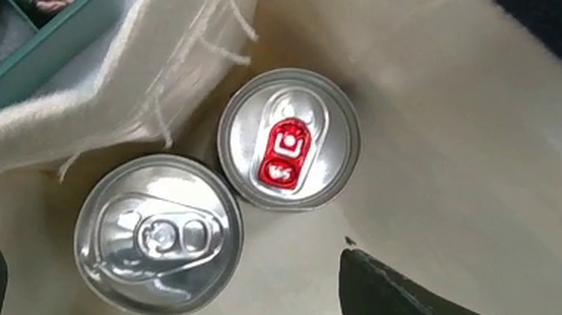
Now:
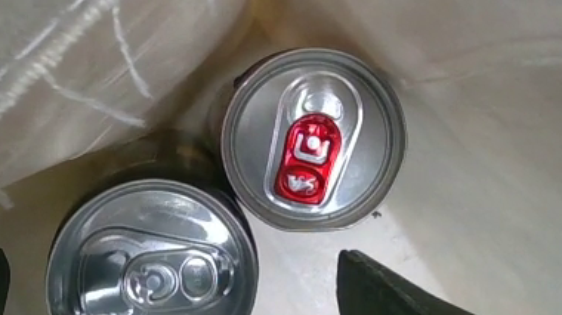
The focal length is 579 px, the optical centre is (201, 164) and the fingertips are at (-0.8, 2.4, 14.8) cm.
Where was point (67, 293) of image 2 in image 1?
[91, 243]
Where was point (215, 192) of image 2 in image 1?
[212, 171]
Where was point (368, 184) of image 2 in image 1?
[333, 176]
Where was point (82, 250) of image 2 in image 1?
[105, 209]
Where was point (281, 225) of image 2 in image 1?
[263, 207]
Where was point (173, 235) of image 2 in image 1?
[178, 201]
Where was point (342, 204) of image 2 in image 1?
[311, 192]
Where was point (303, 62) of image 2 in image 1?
[283, 80]
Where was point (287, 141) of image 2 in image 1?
[269, 139]
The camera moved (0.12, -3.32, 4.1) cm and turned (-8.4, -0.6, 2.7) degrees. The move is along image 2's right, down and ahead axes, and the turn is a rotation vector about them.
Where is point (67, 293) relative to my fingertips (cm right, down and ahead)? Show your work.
Same point in image 1: (91, 243)
Lens distortion: small
Without the rotation = (91, 243) rotated by (8.4, 0.6, -2.7) degrees = (100, 162)
Shift in y = 162 - 293 = -131 px
Pixels from centre = 162 - 164 = -2 px
Depth = (focal length × move down - pixels from centre × move ahead) / shift = (579 × (-3.32) - (-2) × 4.1) / (-131) = (-1922.28 - (-8.2)) / (-131) = -1914.08 / (-131) = 14.6 cm
Right of the camera = (x - centre x) × depth / focal length = (67 - 201) × 14.6 / 579 = -3.4 cm
Down from the camera = (y - centre y) × depth / focal length = (293 - 164) × 14.6 / 579 = 3.3 cm
From the fingertips = (right, down, depth) - fingertips = (-3.4, 3.3, 14.6) - (-0.8, 2.4, 14.8) = (-2.6, 0.9, -0.2) cm
Is that point where the fingertips would close? maybe
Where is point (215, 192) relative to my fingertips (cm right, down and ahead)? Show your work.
Same point in image 1: (212, 171)
Lens distortion: small
Without the rotation = (212, 171) rotated by (8.4, 0.6, -2.7) degrees = (217, 85)
Shift in y = 85 - 192 = -107 px
Pixels from centre = 85 - 164 = -79 px
Depth = (focal length × move down - pixels from centre × move ahead) / shift = (579 × (-3.32) - (-79) × 4.1) / (-107) = (-1922.28 - (-323.9)) / (-107) = -1598.38 / (-107) = 14.9 cm
Right of the camera = (x - centre x) × depth / focal length = (215 - 201) × 14.9 / 579 = 0.4 cm
Down from the camera = (y - centre y) × depth / focal length = (192 - 164) × 14.9 / 579 = 0.7 cm
From the fingertips = (right, down, depth) - fingertips = (0.4, 0.7, 14.9) - (-0.8, 2.4, 14.8) = (1.2, -1.7, 0.1) cm
Is that point where the fingertips would close? maybe
